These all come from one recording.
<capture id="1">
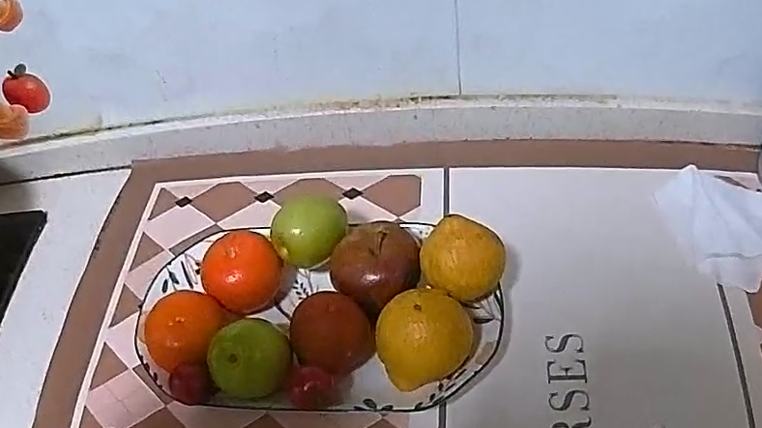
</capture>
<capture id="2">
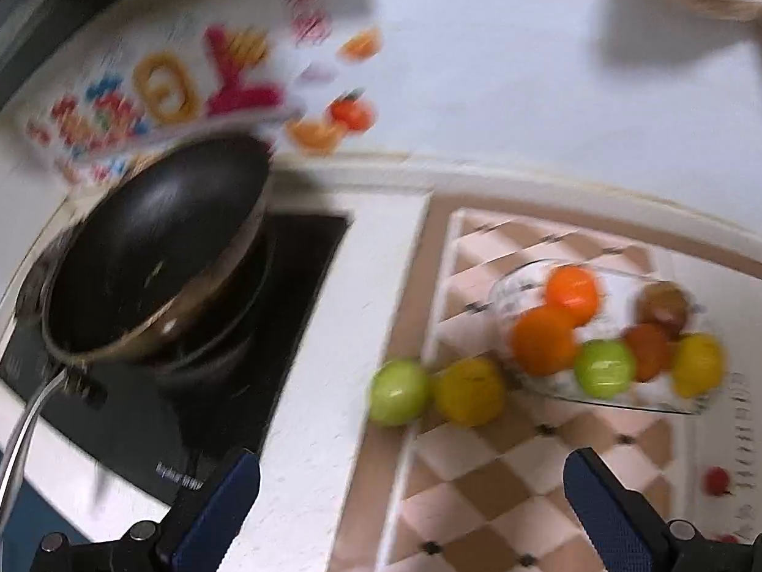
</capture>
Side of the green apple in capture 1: left.
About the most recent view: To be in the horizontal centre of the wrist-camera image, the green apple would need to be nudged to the left.
